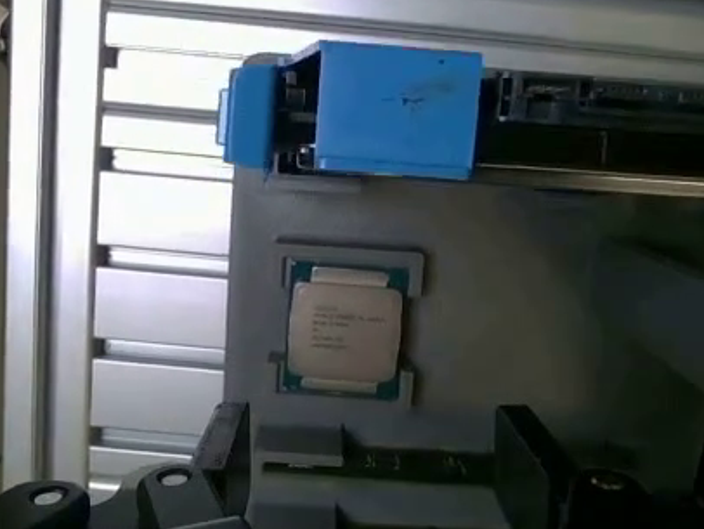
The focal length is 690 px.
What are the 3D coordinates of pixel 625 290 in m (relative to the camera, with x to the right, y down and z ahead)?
(0.095, 0.009, 0.242)

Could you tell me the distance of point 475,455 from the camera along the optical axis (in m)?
0.285

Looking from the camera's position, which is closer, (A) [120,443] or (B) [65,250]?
(B) [65,250]

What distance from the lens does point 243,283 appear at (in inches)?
10.52

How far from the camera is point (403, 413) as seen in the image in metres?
0.281

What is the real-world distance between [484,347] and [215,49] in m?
0.157

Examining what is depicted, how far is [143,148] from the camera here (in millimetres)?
262

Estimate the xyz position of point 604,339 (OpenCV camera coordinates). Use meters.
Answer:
(0.100, 0.029, 0.277)

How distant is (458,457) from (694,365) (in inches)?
4.59

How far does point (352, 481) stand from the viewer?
0.285 meters

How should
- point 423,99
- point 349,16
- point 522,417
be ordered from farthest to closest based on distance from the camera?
point 349,16 → point 522,417 → point 423,99

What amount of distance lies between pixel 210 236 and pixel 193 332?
4.0cm

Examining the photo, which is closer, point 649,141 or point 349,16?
point 649,141

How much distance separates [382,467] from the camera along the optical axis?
10.90 inches

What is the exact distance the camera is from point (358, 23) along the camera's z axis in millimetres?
257

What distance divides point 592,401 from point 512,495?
164 millimetres

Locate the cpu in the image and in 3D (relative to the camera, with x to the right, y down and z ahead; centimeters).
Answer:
[345, 330], at (-0.3, 2.4, 25.8)

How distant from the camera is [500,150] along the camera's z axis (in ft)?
0.375
